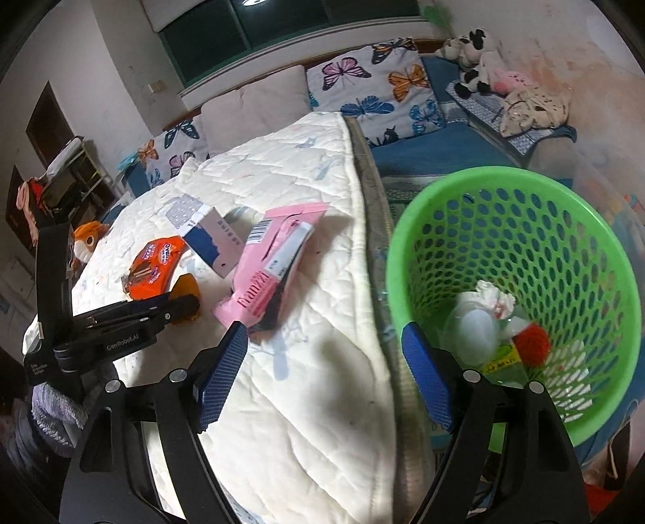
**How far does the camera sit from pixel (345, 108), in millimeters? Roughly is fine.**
940 mm

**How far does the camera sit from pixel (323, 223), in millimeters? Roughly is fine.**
240 mm

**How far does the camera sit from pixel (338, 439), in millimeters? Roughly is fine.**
119 mm

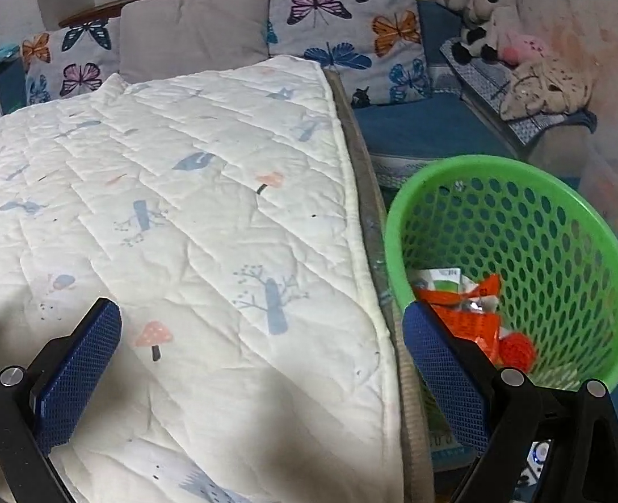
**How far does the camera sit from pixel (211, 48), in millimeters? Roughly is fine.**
1019 mm

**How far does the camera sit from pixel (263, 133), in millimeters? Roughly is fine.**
398 mm

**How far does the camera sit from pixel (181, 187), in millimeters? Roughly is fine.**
333 mm

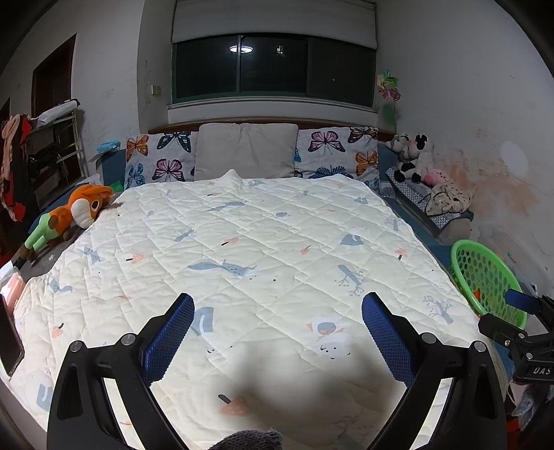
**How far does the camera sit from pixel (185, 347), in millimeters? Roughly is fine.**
199 mm

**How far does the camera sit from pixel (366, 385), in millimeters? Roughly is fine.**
164 mm

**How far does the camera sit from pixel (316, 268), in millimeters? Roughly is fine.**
312 mm

